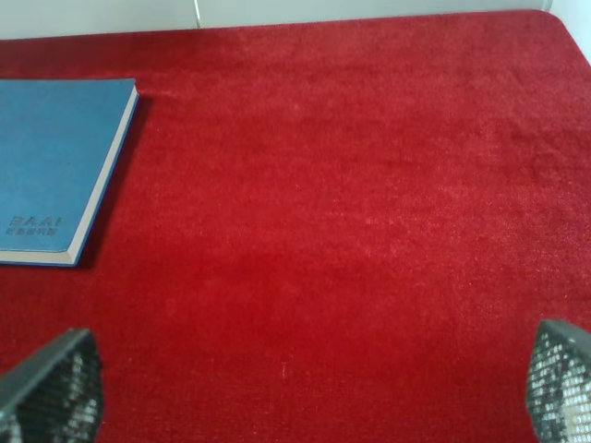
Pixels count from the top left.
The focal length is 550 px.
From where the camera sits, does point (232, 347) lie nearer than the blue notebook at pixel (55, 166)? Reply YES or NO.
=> YES
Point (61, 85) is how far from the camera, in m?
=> 0.544
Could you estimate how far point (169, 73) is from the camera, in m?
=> 0.593
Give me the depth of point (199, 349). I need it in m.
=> 0.384
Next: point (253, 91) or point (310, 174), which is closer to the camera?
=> point (310, 174)
